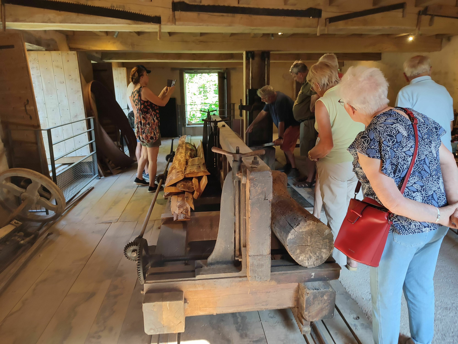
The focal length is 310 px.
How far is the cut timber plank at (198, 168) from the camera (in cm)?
286.1
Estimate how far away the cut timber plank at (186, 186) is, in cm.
267.0
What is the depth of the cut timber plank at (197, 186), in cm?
273.0
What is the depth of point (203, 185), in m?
2.744
